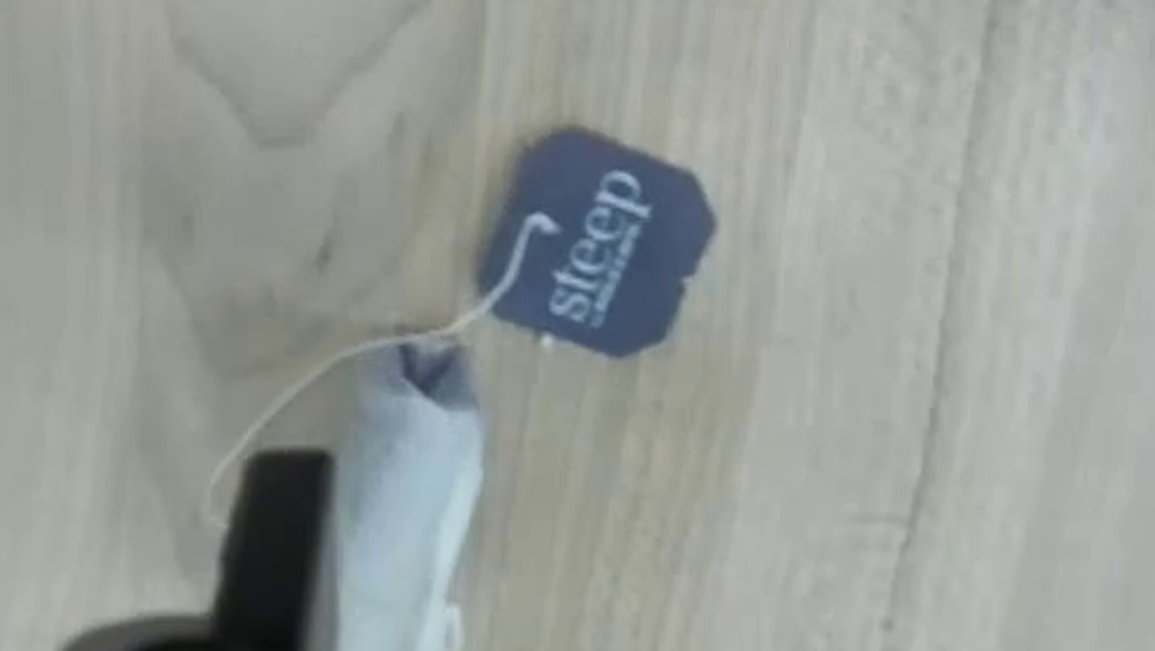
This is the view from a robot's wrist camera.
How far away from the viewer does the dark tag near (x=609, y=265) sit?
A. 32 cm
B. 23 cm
B.
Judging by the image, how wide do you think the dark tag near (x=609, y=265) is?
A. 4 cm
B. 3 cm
B.
